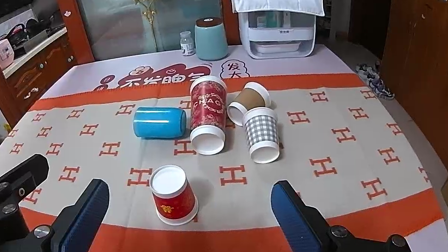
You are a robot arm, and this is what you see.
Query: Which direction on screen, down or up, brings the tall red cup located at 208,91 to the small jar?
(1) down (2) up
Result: 2
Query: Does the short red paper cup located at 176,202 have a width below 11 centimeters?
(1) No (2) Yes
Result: 2
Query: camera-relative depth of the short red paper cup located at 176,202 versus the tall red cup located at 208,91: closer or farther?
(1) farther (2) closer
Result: 2
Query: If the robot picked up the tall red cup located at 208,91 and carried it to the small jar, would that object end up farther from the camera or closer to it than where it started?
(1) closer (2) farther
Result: 2
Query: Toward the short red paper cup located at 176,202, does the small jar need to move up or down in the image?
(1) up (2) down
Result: 2
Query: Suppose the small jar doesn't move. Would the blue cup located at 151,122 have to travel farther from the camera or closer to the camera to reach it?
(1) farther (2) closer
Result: 1
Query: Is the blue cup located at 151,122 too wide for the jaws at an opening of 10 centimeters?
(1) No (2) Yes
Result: 1
